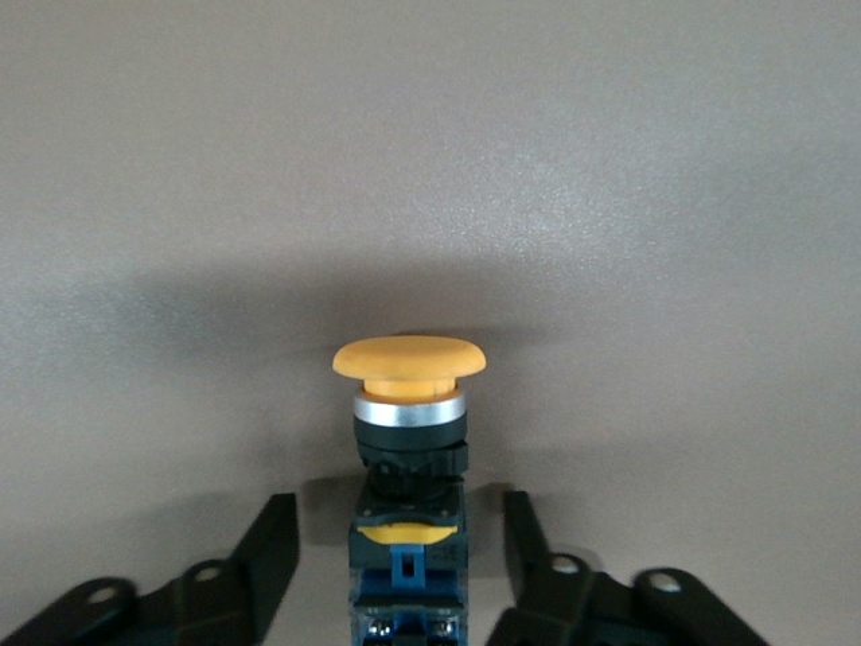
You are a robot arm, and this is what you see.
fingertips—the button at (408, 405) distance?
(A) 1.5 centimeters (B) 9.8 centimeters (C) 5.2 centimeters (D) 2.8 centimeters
(C) 5.2 centimeters
